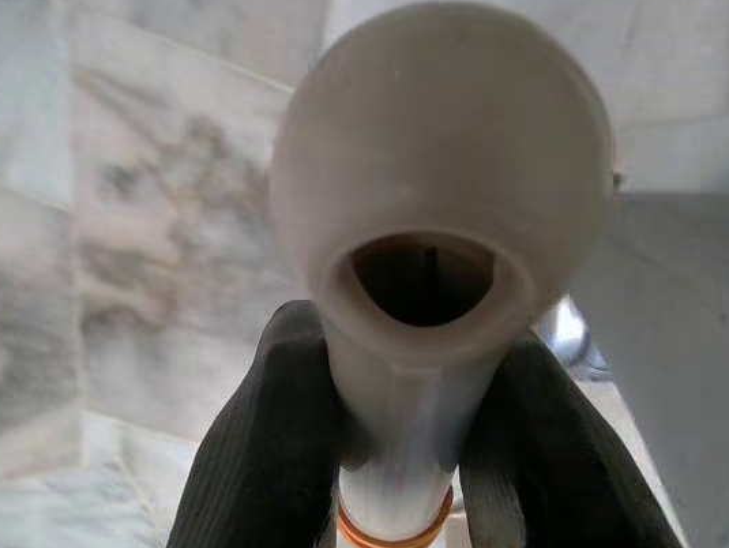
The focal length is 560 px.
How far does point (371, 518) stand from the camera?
0.102 m

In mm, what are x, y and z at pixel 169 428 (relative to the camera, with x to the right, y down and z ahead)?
(-261, 208, 731)

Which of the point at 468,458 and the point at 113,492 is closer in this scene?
the point at 468,458

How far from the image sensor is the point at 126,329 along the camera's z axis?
2.266ft

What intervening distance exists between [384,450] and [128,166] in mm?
632

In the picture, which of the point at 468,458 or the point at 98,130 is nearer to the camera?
the point at 468,458

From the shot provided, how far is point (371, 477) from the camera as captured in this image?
0.089 m

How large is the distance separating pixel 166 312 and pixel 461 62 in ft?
2.183

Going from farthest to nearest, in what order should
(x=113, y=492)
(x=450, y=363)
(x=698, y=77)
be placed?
(x=113, y=492), (x=698, y=77), (x=450, y=363)

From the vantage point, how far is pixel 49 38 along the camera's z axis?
59.4 cm

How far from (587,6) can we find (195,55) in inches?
16.54

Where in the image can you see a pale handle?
(439, 195)

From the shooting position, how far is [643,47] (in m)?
0.598

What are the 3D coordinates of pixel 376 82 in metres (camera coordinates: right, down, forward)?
(0.002, -0.025, 0.073)

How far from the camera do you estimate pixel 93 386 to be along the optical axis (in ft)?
2.365

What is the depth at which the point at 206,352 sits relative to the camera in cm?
69.2

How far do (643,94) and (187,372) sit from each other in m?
0.627

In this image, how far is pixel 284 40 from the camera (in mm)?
593
